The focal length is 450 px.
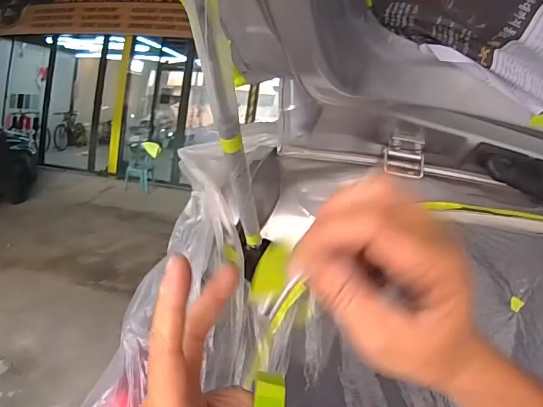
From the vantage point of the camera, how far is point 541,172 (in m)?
0.616

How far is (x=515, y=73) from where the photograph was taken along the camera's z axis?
41.1cm

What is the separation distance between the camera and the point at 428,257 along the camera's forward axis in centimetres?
19.1

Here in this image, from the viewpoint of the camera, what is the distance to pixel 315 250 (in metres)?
0.209

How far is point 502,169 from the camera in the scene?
0.604 meters

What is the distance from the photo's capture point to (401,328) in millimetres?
199

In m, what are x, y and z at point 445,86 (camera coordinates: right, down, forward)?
(0.188, -0.129, 0.446)

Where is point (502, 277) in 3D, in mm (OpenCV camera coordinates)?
(338, 105, 580)

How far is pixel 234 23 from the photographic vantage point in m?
0.382

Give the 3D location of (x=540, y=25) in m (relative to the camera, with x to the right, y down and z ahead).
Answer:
(0.233, -0.158, 0.313)

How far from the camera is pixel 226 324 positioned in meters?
0.511

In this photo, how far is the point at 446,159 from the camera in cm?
64.4
